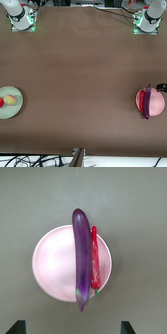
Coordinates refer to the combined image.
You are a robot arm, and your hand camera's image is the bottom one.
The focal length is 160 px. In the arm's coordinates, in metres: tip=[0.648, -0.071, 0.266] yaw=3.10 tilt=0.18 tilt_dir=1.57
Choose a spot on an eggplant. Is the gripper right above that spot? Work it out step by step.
Eggplant: at (83, 255)
Where the gripper would land: (78, 266)
Error right in the picture ≈ 0.010 m
Error up in the picture ≈ 0.024 m
Picture right, in the arm's axes = (cos(yaw), sin(yaw)) = (cos(3.10), sin(3.10)) = (-0.999, 0.042)
Picture up, in the arm's axes = (-sin(yaw), cos(yaw)) = (-0.042, -0.999)
Move = error right × picture right + error up × picture up = 0.010 × (-0.999, 0.042) + 0.024 × (-0.042, -0.999) = (-0.011, -0.024) m
New position = tip + move = (0.648, -0.071) + (-0.011, -0.024) = (0.637, -0.095) m
Length of the move = √((-0.011)² + (-0.024)²) = 0.026 m
Lined up (within 0.02 m)? 0.026 ≥ 0.02, so no
